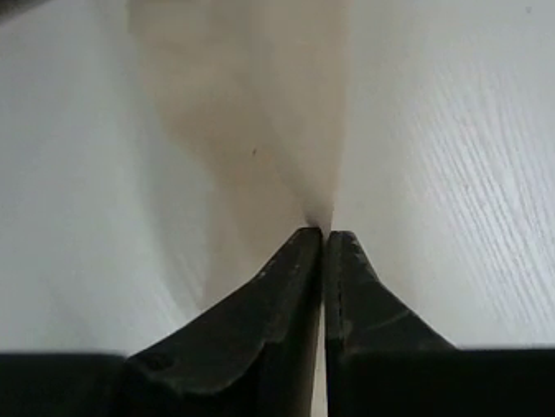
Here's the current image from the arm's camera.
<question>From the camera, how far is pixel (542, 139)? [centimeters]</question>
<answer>33.8 cm</answer>
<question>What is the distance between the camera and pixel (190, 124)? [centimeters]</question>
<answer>33.5 cm</answer>
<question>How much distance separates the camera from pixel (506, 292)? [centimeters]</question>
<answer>36.6 cm</answer>
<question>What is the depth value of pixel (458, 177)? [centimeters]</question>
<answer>34.5 cm</answer>
